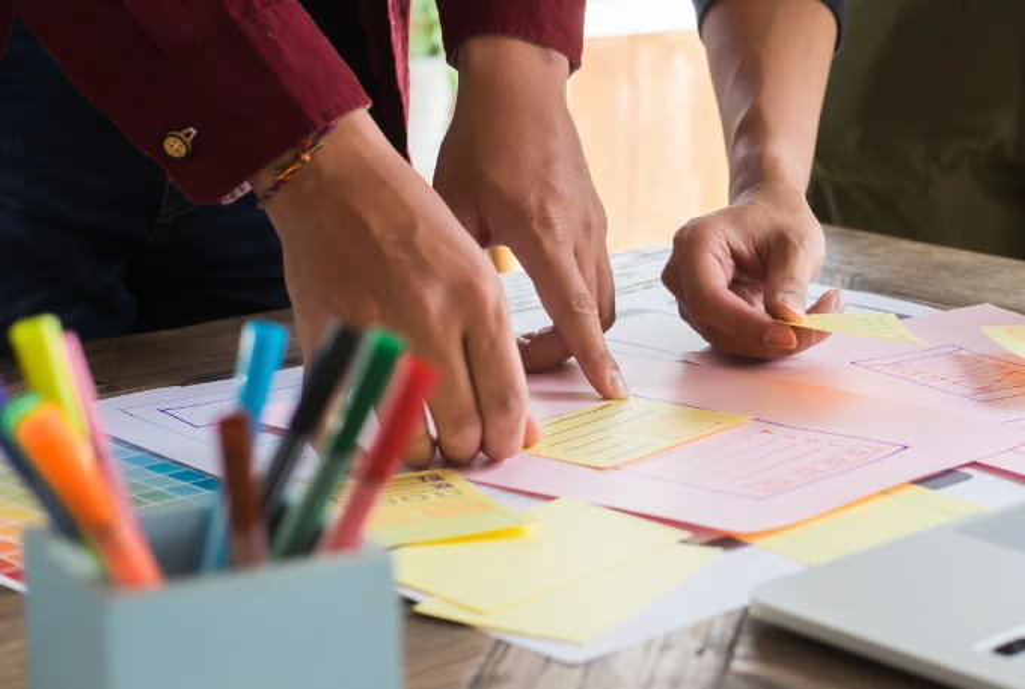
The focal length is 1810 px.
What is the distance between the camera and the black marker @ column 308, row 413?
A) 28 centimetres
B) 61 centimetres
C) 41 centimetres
B)
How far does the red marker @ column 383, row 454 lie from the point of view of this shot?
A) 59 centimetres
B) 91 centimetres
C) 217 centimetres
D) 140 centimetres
A)
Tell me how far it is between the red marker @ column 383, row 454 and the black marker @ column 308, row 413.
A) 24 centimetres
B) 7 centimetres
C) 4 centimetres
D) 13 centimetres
C)
